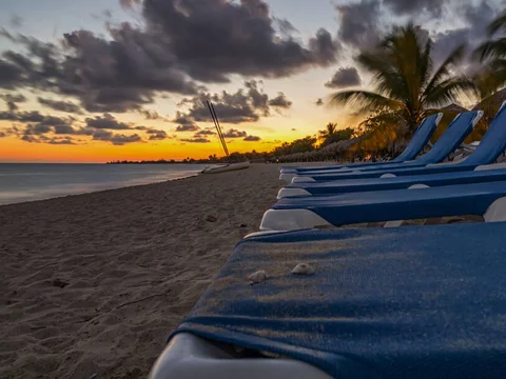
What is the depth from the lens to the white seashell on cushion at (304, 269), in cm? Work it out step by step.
Edge pixels: (291, 271), (314, 271)
Actual size across the view ≈ 6.0 cm
Apparent size = 314 - 291 = 23 px
Focal length ≈ 380 px
Depth = focal length · actual size / apparent size = 380 · 6.0 / 23 = 99.1 cm
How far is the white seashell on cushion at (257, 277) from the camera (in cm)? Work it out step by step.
Edge pixels: (248, 280), (267, 273)
Actual size across the view ≈ 4.8 cm
Apparent size = √((267 - 248)² + (280 - 273)²) = 20 px
Depth = focal length · actual size / apparent size = 380 · 4.8 / 20 = 91.2 cm
